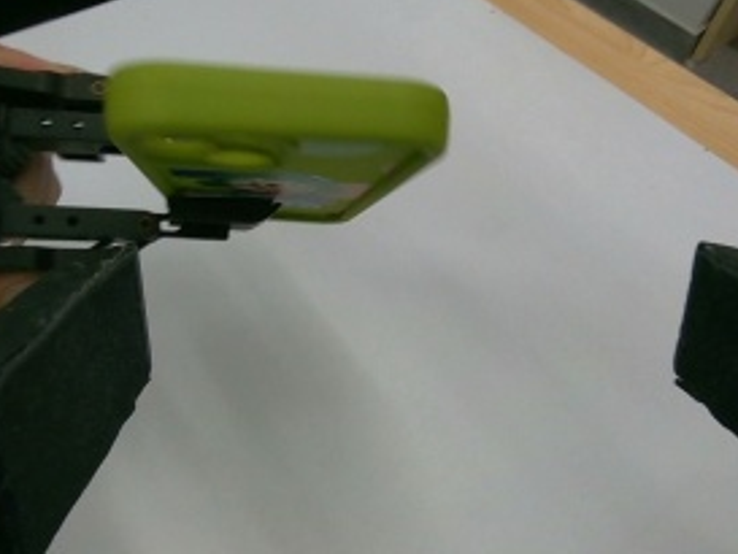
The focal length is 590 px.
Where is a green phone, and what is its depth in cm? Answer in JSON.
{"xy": [309, 141], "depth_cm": 12.3}
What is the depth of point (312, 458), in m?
0.283
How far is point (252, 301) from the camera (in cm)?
33.3
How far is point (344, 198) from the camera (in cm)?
20.0
